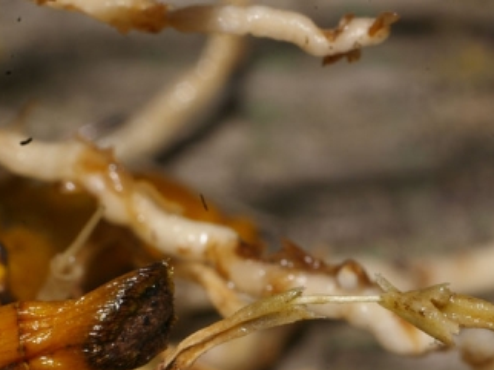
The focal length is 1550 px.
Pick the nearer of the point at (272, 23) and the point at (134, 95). point at (272, 23)
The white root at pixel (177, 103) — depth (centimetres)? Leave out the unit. 9.8
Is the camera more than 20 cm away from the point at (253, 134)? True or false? False.
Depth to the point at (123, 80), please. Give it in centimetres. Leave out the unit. 10.6
